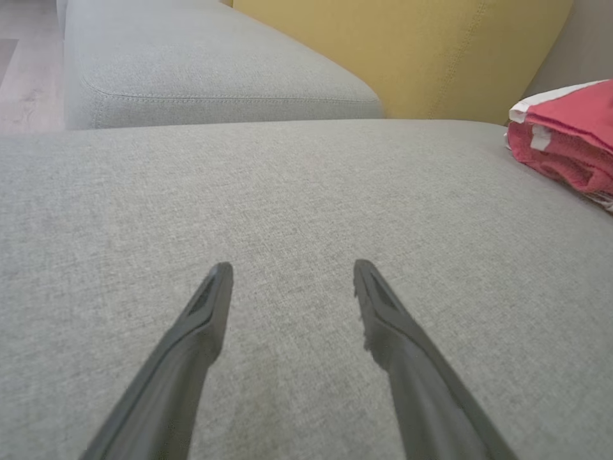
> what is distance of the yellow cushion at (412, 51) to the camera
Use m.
~0.634 m.
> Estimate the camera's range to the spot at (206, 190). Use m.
~0.185 m.
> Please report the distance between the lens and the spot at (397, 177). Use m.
~0.248 m.
